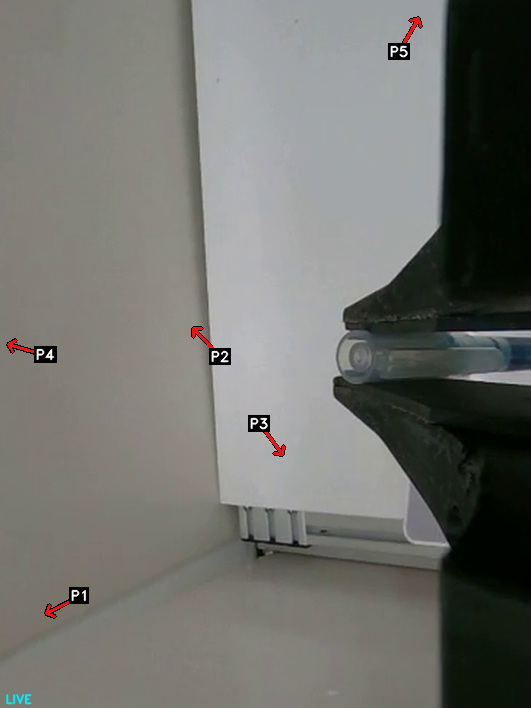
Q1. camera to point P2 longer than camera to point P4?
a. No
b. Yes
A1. b.

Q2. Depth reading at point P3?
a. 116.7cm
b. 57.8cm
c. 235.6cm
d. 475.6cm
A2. b.

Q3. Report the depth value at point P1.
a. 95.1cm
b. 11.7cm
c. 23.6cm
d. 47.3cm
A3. d.

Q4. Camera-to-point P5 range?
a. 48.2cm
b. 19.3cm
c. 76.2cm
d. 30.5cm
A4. a.

